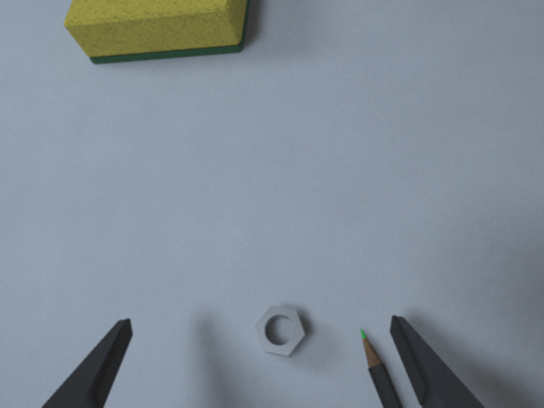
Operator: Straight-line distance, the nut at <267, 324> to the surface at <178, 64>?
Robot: around 7.1 inches
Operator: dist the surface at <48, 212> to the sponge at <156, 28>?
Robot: around 5.0 inches
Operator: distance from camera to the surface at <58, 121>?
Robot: around 10.4 inches
